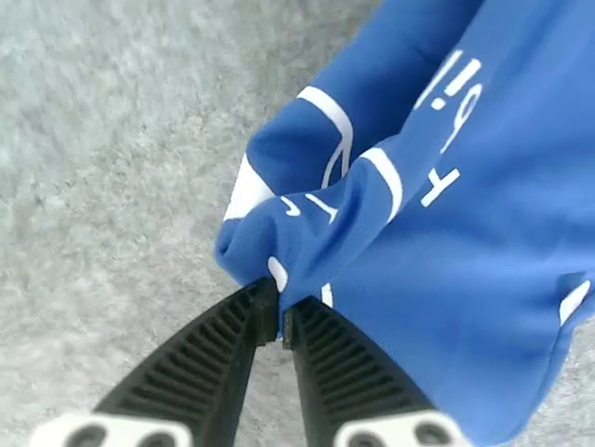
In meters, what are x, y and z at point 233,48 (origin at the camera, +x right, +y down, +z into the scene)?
(-0.028, -0.069, 0.165)

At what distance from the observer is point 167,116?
173mm

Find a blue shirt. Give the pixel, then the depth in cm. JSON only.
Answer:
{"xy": [446, 168], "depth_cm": 15.8}

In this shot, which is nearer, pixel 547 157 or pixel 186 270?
pixel 547 157

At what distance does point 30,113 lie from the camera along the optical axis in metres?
0.174

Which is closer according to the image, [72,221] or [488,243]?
[488,243]

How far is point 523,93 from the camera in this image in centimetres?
14.7

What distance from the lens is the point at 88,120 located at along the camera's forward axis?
17.5cm

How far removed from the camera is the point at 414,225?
162mm

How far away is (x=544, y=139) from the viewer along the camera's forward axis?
15.5cm

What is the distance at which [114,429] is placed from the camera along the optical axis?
0.235 feet

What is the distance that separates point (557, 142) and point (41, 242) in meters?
0.219

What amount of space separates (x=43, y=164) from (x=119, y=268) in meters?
0.055

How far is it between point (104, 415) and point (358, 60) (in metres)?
0.129

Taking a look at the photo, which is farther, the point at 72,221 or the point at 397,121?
the point at 72,221

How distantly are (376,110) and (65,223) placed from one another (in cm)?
14.3

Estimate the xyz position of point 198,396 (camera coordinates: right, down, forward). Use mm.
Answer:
(-22, 35, 86)

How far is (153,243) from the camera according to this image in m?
0.190
